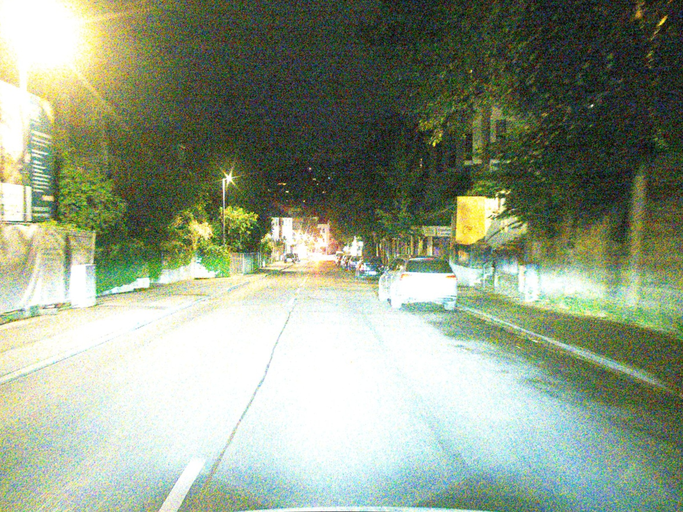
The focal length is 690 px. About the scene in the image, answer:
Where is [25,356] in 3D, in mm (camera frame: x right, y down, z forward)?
(-4693, 1423, 10227)

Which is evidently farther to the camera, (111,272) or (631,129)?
(111,272)

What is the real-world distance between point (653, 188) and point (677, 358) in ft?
15.7

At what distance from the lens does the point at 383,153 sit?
1937 inches

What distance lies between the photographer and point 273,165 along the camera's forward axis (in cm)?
4997

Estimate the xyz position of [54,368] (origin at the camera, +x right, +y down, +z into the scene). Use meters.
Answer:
(-3.97, 1.49, 9.52)

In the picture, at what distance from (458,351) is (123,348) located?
5.51 m

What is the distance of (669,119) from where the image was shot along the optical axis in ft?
35.2

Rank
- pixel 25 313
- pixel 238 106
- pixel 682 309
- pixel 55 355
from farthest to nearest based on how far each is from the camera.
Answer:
pixel 238 106 → pixel 25 313 → pixel 682 309 → pixel 55 355

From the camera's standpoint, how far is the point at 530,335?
531 inches

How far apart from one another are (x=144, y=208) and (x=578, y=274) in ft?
82.8

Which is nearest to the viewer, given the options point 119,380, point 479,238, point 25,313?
point 119,380

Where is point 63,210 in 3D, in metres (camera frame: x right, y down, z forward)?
(-7.98, -1.23, 19.73)

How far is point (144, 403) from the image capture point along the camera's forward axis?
23.2ft

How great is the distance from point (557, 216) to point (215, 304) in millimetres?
10223

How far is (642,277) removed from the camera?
13.7 meters

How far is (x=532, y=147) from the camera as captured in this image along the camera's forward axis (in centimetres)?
1799

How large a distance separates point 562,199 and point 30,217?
12558 mm

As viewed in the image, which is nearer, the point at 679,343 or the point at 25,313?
the point at 679,343

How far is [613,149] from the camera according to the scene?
14335 millimetres

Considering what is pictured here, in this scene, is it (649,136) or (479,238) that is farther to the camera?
(479,238)

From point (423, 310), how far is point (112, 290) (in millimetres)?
11534

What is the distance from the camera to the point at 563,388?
8.14m
